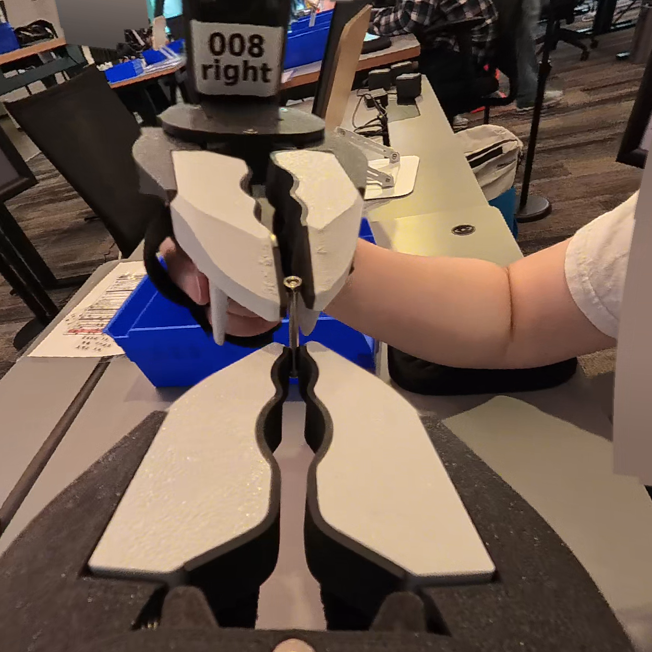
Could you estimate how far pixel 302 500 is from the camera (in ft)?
1.19

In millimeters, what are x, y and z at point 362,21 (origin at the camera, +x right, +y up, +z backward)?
(62, 564, -873)

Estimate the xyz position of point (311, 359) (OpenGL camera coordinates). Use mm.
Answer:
(-5, -10, -116)

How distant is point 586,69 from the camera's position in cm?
369.4

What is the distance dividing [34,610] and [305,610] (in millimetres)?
296

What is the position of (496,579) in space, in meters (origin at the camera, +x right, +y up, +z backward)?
(0.026, -0.039, -0.061)

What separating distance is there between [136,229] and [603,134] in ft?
8.85

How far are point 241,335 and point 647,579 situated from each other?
31.5cm

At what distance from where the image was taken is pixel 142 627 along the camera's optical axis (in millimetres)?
51

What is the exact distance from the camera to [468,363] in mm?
401

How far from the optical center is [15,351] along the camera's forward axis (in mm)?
2027

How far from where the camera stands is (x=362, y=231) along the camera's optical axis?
0.59 meters

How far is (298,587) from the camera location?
30.3cm

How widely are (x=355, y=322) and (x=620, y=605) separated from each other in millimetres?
266

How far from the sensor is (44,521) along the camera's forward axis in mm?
64

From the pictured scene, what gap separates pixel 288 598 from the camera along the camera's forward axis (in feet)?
0.98
